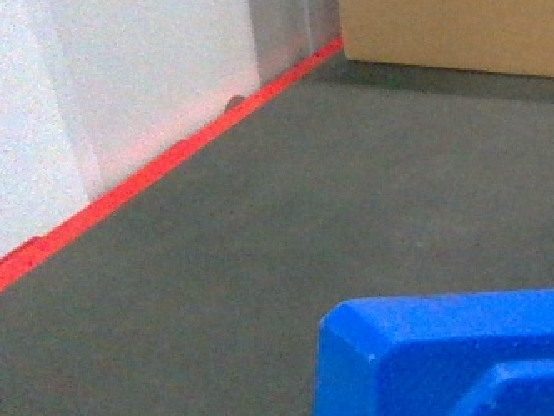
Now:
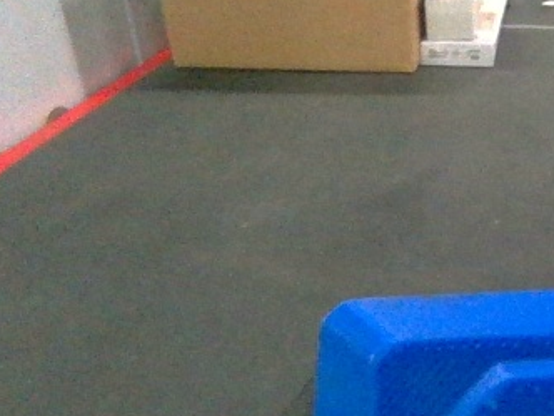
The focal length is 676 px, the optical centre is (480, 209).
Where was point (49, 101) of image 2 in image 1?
[228, 89]
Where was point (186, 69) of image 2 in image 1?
[357, 63]
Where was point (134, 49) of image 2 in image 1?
[309, 40]
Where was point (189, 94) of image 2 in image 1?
[359, 90]
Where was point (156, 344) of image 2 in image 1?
hidden
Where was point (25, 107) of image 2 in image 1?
[208, 96]
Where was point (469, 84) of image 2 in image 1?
out of view
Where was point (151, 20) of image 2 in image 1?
[325, 11]
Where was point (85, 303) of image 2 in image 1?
[259, 318]
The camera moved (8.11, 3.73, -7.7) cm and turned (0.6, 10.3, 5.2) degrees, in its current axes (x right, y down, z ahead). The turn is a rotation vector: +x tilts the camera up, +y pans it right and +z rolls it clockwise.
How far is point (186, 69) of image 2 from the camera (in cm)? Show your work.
In image 1: (357, 63)
Lens distortion: small
Without the rotation = (357, 63) rotated by (-0.6, -10.3, -5.2) degrees = (213, 81)
Parallax in x = 213 - 186 = 27 px
Pixels from centre = 213 - 480 = -267 px
Depth = (focal length × move right - pixels from centre × move ahead) / parallax = (676 × 8.11 - (-267) × (-7.7)) / 27 = (5482.36 - 2055.9) / 27 = 3426.46 / 27 = 126.9 cm
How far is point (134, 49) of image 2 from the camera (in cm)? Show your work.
In image 1: (309, 40)
Lens distortion: small
Without the rotation = (309, 40) rotated by (-0.6, -10.3, -5.2) degrees = (157, 59)
Parallax in x = 157 - 134 = 23 px
Pixels from centre = 157 - 480 = -323 px
Depth = (focal length × move right - pixels from centre × move ahead) / parallax = (676 × 8.11 - (-323) × (-7.7)) / 23 = (5482.36 - 2487.1) / 23 = 2995.26 / 23 = 130.2 cm
